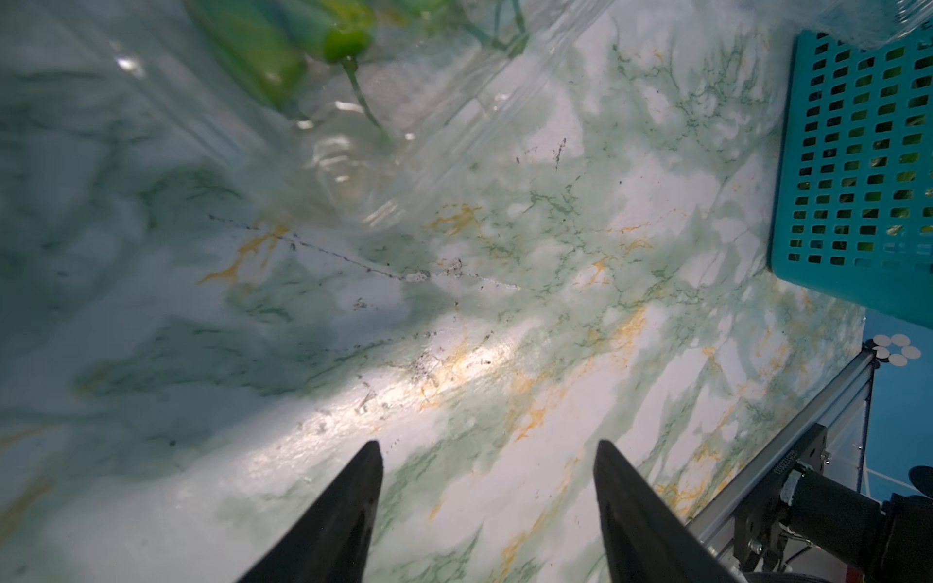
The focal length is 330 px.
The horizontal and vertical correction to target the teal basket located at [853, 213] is 27 cm right and 2 cm up.
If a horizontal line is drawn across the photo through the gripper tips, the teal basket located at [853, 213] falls above it.
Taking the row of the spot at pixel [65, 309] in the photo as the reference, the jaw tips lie below it.
